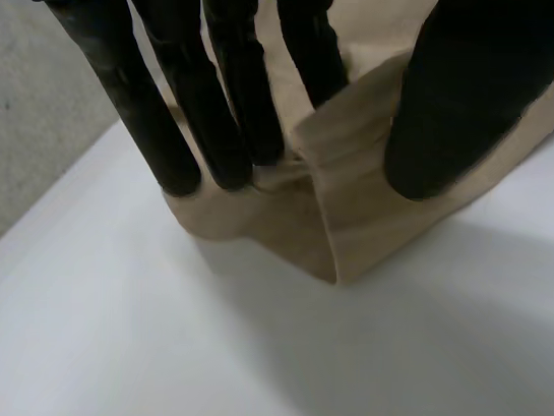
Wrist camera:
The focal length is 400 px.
Pixel (x=77, y=292) is less than 0.3 m from camera, true?
(A) Yes
(B) No
(B)

How much is the distance from pixel (x=79, y=324) to pixel (x=143, y=318)?
(A) 0.072 m
(B) 0.112 m
(A)

Estimate how far from the lens pixel (x=107, y=239) is.
(A) 0.411 m
(B) 0.586 m
(C) 0.837 m
(A)

Which is more close to camera, pixel (x=53, y=222) or pixel (x=143, y=318)?
(A) pixel (x=53, y=222)
(B) pixel (x=143, y=318)
(B)

Pixel (x=79, y=324) or pixel (x=78, y=204), which one's closer?
(A) pixel (x=78, y=204)
(B) pixel (x=79, y=324)
(B)

the depth at pixel (x=20, y=318)?
(A) 0.396 m
(B) 0.918 m
(C) 0.603 m
(A)

